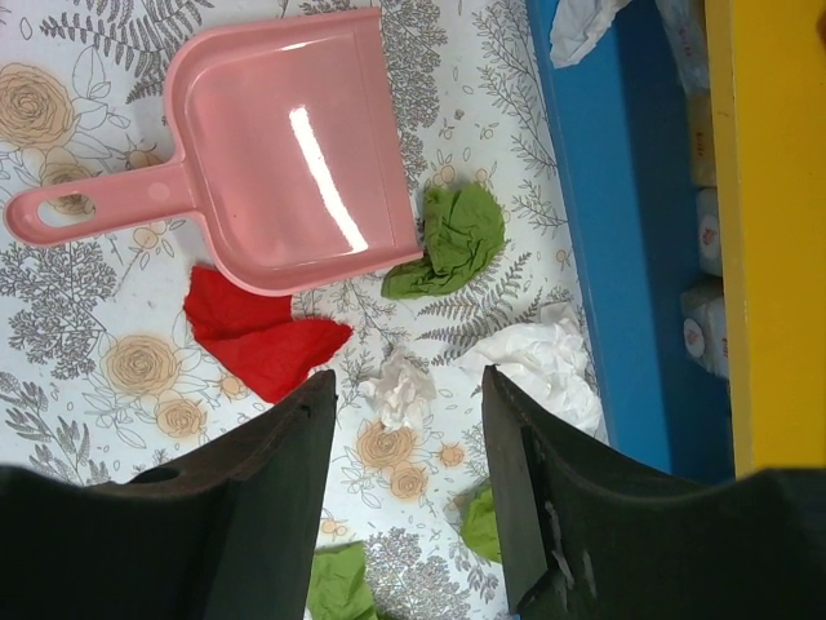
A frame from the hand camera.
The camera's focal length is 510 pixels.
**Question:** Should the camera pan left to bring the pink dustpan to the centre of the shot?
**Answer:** Yes.

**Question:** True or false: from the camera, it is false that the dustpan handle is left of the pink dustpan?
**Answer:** False.

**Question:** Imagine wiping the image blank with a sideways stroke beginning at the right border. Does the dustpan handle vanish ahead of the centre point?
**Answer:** No.

